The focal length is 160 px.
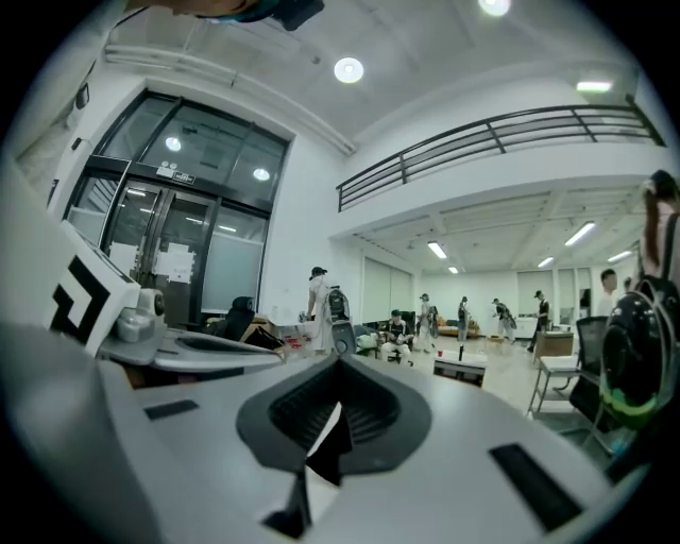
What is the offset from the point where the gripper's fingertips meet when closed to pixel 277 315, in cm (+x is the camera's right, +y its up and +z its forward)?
(-92.6, -53.3, 213.3)

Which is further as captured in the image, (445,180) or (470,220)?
(470,220)

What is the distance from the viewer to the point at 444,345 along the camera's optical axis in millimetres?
4163

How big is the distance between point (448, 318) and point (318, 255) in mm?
5428

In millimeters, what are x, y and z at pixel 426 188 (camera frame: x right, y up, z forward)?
(1160, 1180, 1880)

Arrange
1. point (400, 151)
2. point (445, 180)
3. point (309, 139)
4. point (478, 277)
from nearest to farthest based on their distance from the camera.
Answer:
point (445, 180) → point (400, 151) → point (309, 139) → point (478, 277)

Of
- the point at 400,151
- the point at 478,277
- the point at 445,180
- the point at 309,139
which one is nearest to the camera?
the point at 445,180

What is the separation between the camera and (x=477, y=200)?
5.150ft

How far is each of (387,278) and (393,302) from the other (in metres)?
0.880

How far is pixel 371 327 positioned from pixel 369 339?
1.160 metres

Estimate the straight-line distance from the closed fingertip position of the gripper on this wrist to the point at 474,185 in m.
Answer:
2.360

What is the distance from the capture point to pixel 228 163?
7.172 ft

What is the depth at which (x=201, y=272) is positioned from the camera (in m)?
1.938

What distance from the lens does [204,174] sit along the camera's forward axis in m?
1.911

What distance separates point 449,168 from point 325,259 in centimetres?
261.1

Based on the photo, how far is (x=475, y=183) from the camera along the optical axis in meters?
1.424

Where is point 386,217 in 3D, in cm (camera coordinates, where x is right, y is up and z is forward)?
(69.2, 89.3, 234.4)

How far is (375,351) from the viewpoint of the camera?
3.432 meters

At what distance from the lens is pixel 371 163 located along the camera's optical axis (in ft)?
9.796

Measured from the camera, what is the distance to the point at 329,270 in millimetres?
3262

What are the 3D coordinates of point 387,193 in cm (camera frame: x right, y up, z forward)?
(72.6, 128.5, 232.5)

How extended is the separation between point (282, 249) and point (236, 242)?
2.578ft

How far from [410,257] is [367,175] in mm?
3058

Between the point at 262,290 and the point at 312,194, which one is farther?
the point at 312,194

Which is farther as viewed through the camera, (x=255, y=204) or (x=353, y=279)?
(x=353, y=279)

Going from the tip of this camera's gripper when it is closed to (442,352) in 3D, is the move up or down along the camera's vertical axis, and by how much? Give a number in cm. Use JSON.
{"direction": "down", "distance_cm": 87.5}

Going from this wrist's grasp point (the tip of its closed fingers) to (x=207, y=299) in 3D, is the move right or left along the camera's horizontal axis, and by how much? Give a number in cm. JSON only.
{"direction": "left", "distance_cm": 201.9}
